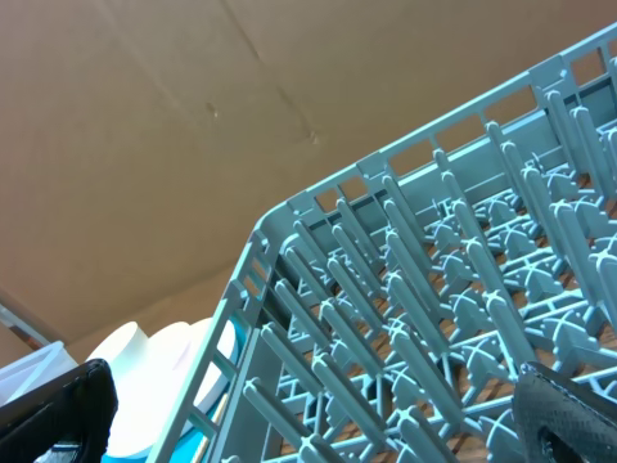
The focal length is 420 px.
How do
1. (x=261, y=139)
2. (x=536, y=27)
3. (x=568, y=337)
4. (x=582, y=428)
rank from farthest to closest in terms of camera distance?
(x=261, y=139) > (x=536, y=27) > (x=568, y=337) > (x=582, y=428)

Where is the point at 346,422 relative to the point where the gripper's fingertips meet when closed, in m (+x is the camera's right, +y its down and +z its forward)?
(0.027, 0.107, 0.212)

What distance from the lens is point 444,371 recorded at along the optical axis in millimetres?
297

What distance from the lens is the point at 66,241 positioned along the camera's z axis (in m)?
0.77

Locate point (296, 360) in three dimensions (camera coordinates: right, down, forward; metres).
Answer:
(-0.010, 0.106, 0.343)

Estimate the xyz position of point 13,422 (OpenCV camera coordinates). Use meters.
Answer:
(-0.047, 0.030, 0.066)

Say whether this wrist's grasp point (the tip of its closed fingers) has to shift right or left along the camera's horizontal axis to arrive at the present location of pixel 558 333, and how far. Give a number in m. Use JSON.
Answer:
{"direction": "right", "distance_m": 0.156}

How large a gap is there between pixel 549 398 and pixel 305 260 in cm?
38.3

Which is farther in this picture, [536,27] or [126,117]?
[126,117]

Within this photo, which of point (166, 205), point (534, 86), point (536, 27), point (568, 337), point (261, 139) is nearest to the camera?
point (568, 337)

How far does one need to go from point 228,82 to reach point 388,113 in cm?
22.3

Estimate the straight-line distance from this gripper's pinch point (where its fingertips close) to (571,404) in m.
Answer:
0.05

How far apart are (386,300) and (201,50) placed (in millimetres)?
405

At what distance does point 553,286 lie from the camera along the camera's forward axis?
297 mm

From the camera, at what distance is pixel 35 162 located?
2.264ft

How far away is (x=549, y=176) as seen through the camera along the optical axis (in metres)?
0.35

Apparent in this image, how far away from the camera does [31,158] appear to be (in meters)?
0.69

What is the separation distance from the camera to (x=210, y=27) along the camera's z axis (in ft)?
1.76

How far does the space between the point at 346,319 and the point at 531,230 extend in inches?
6.99

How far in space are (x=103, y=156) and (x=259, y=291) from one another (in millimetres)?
403

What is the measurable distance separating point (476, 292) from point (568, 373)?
91mm

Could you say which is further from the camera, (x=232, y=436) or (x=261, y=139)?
(x=261, y=139)

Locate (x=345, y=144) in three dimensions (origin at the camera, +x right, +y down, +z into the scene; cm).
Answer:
(5.2, -12.3, 59.3)

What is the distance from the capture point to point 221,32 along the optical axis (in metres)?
0.54

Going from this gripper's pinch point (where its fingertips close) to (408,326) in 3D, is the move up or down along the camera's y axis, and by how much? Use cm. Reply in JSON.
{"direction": "down", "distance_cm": 4.0}

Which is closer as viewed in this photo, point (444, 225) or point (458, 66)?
point (444, 225)

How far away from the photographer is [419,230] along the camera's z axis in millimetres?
428
